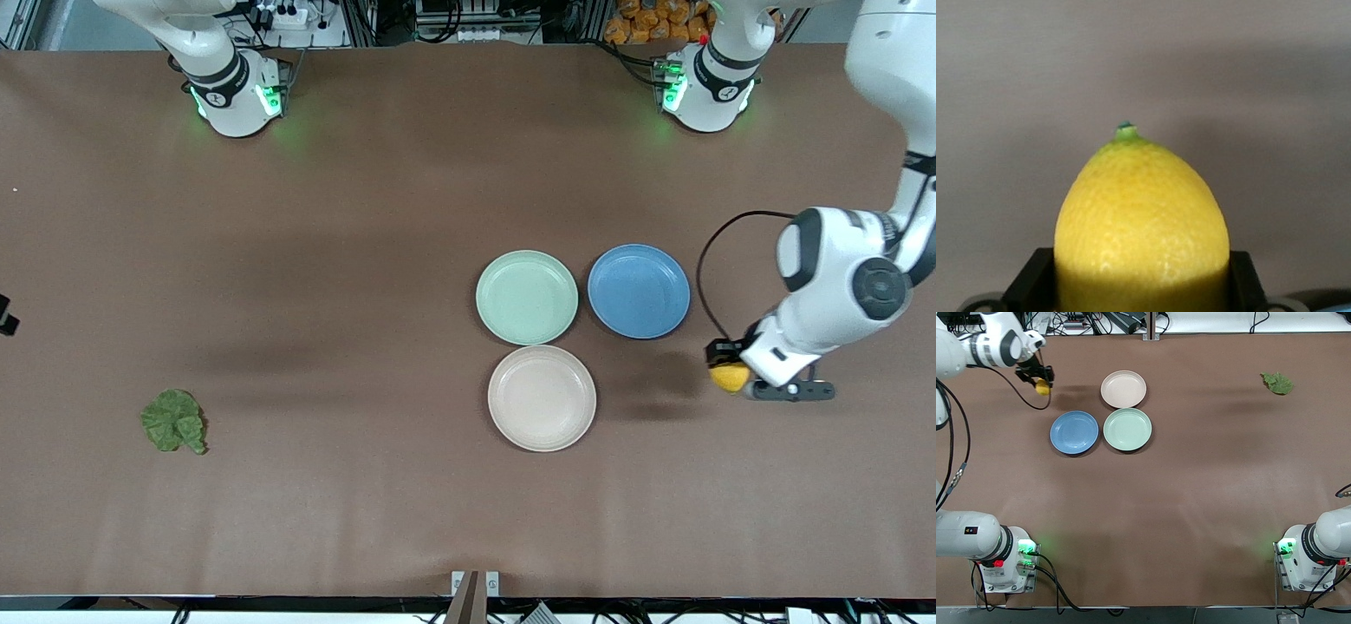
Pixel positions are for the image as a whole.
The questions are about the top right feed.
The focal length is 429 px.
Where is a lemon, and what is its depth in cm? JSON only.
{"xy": [1141, 258], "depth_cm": 12.0}
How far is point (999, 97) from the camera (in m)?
0.243
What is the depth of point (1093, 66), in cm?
24.4
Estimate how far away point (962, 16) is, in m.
0.236
